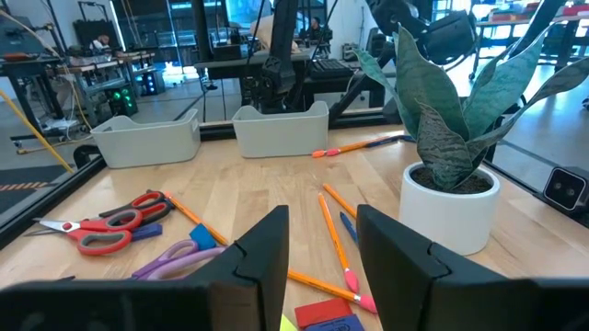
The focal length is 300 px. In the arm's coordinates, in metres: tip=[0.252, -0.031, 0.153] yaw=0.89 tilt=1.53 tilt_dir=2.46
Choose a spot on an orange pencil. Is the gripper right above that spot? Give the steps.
Orange pencil: pixel (339, 248)
Spot straight below the gripper: below the image
Offset right in the image ≈ 0.027 m
Offset up in the image ≈ 0.181 m
Image right, in the arm's axes = (cos(yaw), sin(yaw)) = (cos(0.89), sin(0.89)) = (0.629, 0.777)
Image up, in the arm's axes = (-sin(yaw), cos(yaw)) = (-0.777, 0.629)
Move = offset right · image right + offset up · image up = 0.027 · (0.629, 0.777) + 0.181 · (-0.777, 0.629) = (-0.124, 0.135) m
Goal = tip + move = (0.252, -0.031) + (-0.124, 0.135) = (0.128, 0.104) m
Length of the move = √((-0.124)² + 0.135²) = 0.183 m
Lined up (within 0.02 m)? 0.183 ≥ 0.02, so no
